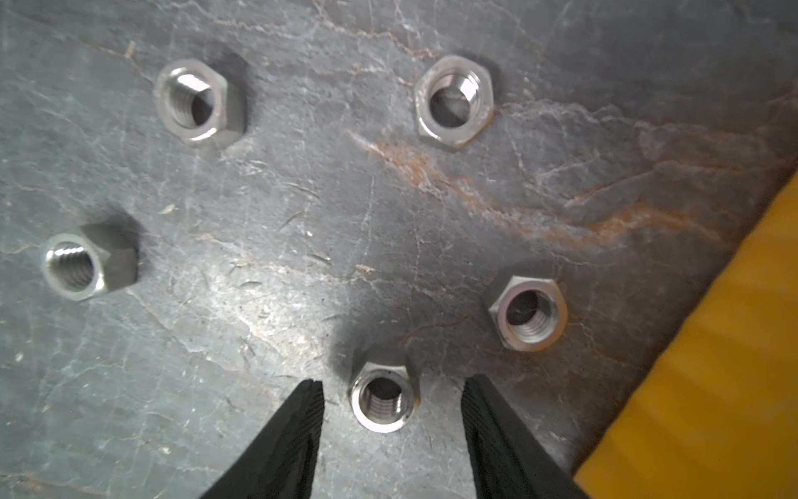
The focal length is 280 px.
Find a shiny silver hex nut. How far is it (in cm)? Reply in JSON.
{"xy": [200, 104], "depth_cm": 10.0}
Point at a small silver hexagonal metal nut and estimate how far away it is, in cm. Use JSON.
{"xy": [89, 264], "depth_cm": 10.4}
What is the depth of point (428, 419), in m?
0.112
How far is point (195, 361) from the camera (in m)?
0.113
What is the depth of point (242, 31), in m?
0.097
